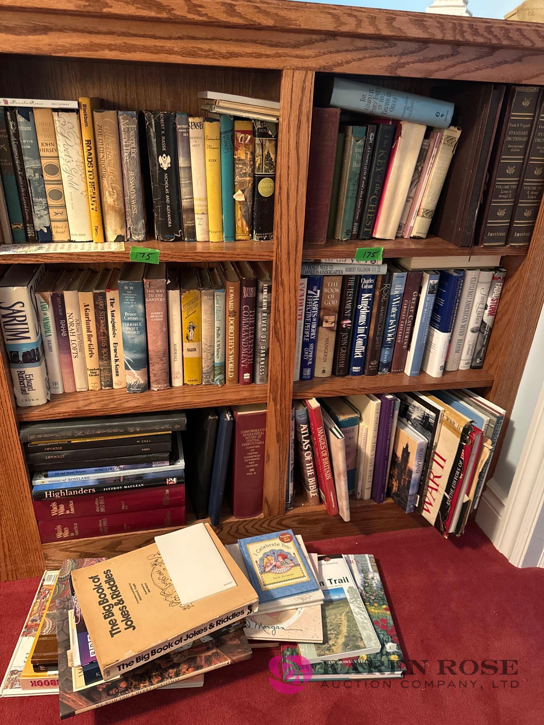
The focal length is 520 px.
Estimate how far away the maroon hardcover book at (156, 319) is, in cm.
124.0
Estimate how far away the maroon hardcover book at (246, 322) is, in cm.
127.9
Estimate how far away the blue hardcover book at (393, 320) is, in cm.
136.8
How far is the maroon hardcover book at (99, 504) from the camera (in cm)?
133.9
